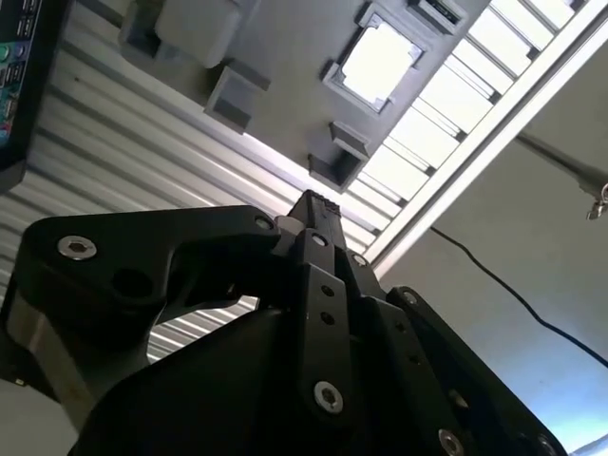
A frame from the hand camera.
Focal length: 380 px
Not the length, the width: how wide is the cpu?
42 millimetres
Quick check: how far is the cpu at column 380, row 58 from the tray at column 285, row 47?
73 millimetres
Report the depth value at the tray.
287 millimetres
